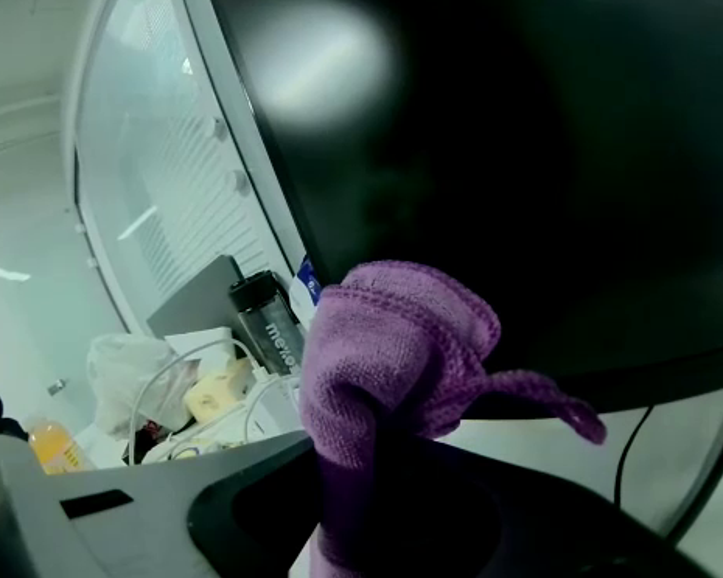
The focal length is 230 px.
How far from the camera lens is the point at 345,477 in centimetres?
7.3

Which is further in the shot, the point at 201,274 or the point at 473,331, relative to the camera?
the point at 201,274

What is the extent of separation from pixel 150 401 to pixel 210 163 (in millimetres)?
437

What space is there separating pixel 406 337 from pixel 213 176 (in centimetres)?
40.5

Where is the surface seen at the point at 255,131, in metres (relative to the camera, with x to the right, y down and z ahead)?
(-0.137, -0.213, 0.269)

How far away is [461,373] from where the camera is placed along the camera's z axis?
0.084m

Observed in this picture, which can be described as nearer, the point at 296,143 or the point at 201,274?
the point at 296,143

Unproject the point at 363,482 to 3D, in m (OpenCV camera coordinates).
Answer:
(0.001, 0.075, 0.074)

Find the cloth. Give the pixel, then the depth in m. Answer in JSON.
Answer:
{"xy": [383, 372], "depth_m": 0.074}

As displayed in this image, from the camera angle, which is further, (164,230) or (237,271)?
(164,230)

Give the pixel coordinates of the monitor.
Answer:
(555, 123)

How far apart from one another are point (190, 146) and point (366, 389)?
0.491 meters

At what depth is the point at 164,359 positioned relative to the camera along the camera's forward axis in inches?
14.55

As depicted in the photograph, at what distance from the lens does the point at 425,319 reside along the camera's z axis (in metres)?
0.082

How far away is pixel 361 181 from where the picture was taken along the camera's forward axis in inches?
3.20

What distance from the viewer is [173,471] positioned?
45 mm

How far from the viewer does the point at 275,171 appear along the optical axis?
95 mm

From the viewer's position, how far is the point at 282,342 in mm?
307

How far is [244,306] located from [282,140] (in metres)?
0.257
